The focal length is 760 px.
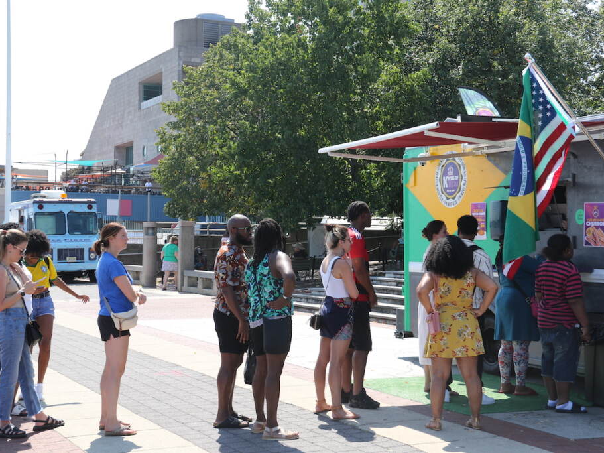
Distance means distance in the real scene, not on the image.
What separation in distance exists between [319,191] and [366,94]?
118 inches

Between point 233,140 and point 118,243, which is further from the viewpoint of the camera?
point 233,140

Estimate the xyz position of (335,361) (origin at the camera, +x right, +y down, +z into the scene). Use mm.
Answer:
(304, 1217, 6860)

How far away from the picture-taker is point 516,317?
25.6 ft

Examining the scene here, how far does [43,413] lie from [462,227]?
411 cm

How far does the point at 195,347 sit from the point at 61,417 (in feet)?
15.0

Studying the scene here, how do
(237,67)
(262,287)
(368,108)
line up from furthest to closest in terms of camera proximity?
1. (237,67)
2. (368,108)
3. (262,287)

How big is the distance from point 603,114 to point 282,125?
13.3 m

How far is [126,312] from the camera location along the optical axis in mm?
6181

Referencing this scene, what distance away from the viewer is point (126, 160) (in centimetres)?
6860

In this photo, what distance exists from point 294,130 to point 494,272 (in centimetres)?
1219

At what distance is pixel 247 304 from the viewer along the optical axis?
6.41 meters

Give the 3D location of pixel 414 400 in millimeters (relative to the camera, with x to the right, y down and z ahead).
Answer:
(1156, 1782, 7829)

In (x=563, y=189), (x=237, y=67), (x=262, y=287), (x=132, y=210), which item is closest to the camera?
(x=262, y=287)

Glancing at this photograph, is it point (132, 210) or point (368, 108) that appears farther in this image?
point (132, 210)

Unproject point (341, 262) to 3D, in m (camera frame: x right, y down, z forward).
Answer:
(0.35, 0.32, 6.76)

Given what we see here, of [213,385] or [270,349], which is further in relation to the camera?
[213,385]

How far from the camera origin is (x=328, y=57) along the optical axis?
2004cm

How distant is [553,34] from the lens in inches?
859

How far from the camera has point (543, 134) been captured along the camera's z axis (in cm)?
714

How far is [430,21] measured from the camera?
23791 millimetres

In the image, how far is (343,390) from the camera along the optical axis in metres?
7.47

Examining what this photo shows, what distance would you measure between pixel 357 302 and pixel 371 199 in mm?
13541
